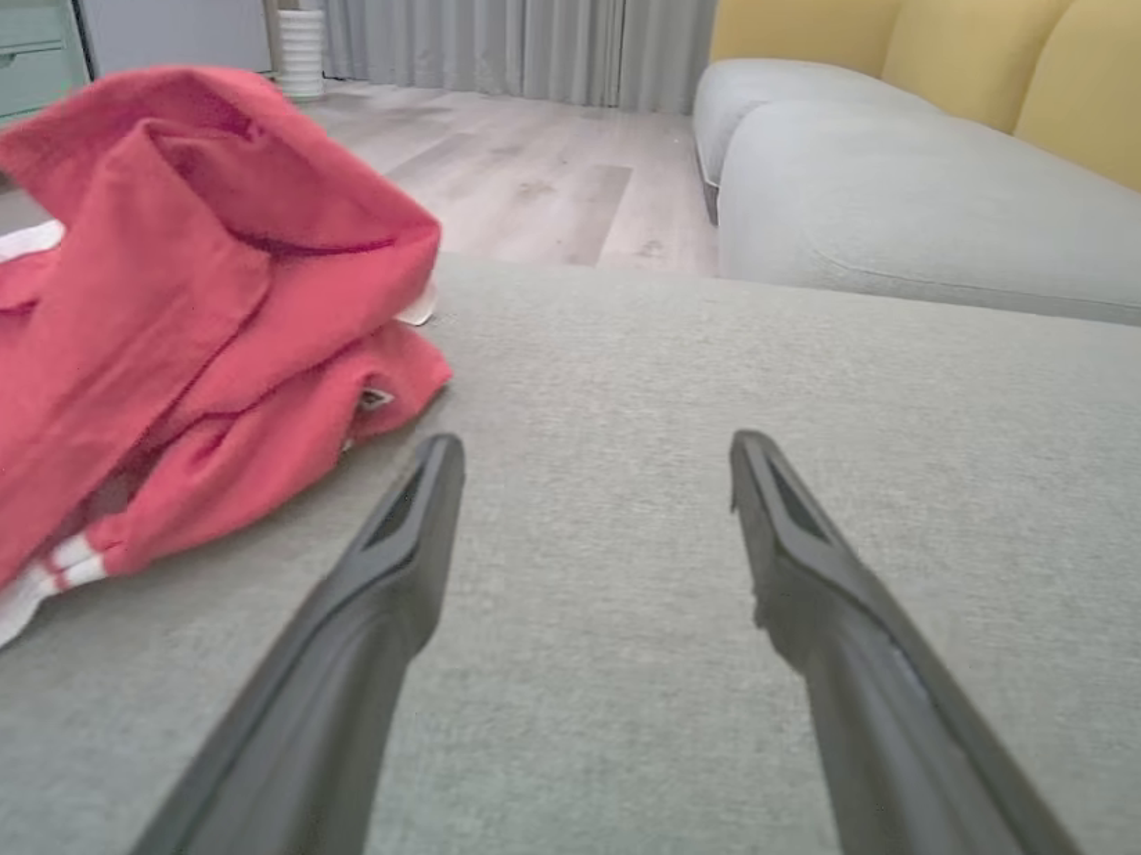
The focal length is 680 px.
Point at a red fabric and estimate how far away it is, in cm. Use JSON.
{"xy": [153, 364], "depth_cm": 19.3}
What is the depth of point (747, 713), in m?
0.176
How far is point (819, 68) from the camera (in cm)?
209.3
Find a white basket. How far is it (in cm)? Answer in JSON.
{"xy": [299, 21], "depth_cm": 273.4}
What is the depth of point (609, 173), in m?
2.248
